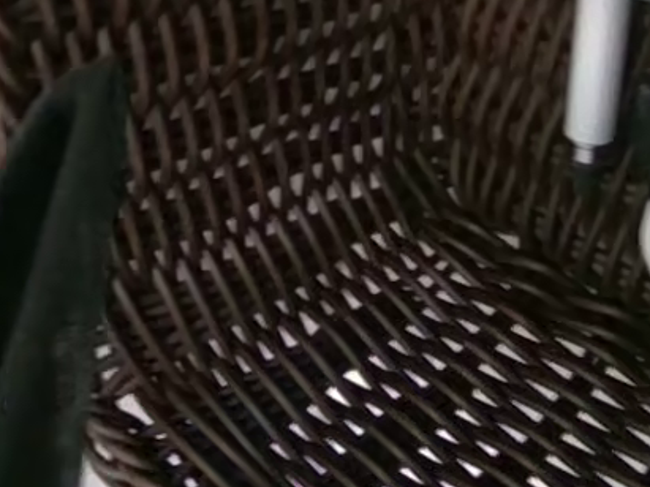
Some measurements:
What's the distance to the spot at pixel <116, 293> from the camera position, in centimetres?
20.7 cm
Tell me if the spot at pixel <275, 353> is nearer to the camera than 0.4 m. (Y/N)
Y
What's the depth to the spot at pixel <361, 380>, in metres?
0.218 m
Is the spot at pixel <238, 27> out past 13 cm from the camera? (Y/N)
Y
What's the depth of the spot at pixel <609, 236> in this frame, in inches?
8.3 in
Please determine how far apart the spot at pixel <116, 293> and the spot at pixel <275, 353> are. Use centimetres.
3.6 cm
